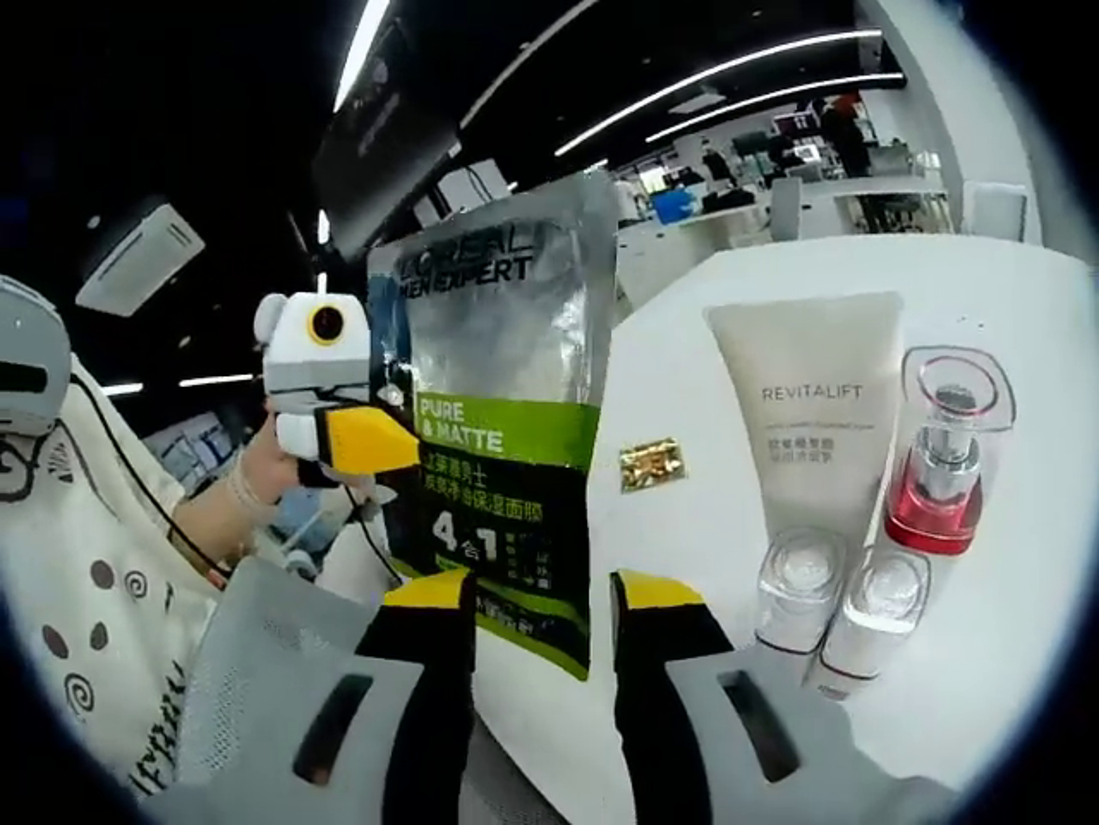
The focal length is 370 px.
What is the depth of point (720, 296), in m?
0.63
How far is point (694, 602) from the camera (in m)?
0.08
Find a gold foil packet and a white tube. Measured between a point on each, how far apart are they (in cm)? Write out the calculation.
Gold foil packet: pixel (646, 464), depth ≈ 34.5 cm
White tube: pixel (814, 365), depth ≈ 7.9 cm
Gap across the image ≈ 6.9 cm
Depth gap = 34.5 - 7.9 = 26.6 cm
Distance = sqrt(gap across the image^2 + depth gap^2) = sqrt(6.9^2 + 26.6^2) = 27.5 cm
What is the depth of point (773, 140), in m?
2.91
